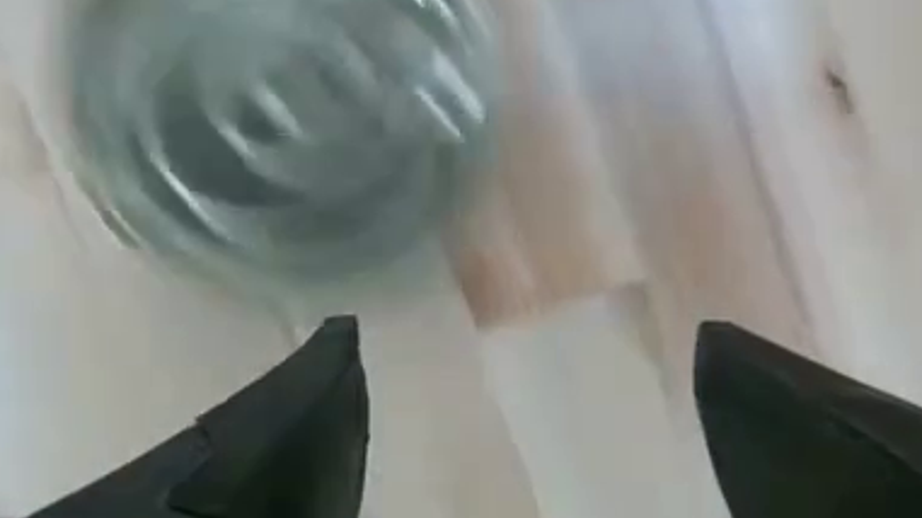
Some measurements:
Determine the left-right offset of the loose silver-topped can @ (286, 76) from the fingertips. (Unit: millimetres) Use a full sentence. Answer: I need to move sideways to line up with the loose silver-topped can @ (286, 76), and the move is 56mm left.
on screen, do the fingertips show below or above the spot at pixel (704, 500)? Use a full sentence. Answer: The fingertips appear above the spot at pixel (704, 500) in the frame.
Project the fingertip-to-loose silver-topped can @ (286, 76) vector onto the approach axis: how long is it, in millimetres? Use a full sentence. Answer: Along where the gripper points, the separation between its tips and the loose silver-topped can @ (286, 76) is 96mm.
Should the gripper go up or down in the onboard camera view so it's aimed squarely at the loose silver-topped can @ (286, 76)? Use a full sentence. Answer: To face the loose silver-topped can @ (286, 76) head-on, the arm should shift in its camera frame up.
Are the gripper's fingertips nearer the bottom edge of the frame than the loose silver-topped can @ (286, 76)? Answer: Yes.
